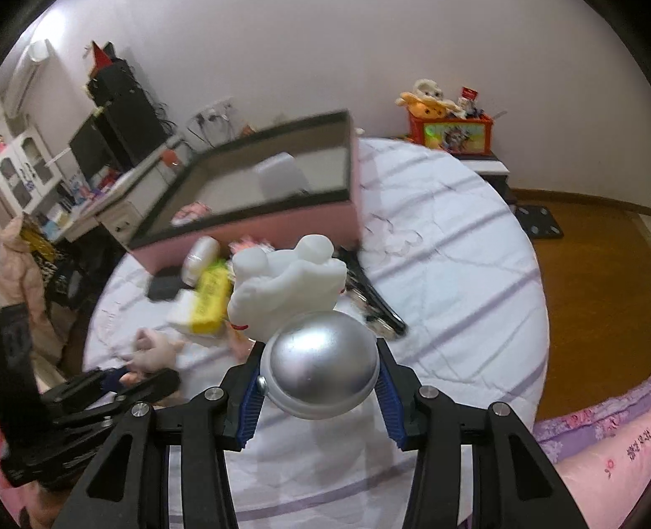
the depth at the toy box @ x=451, y=133?
=> 81.0 cm.
the depth at the round bed @ x=470, y=262?
=> 18.3 cm.
the depth at point x=125, y=185?
=> 80.7 cm.
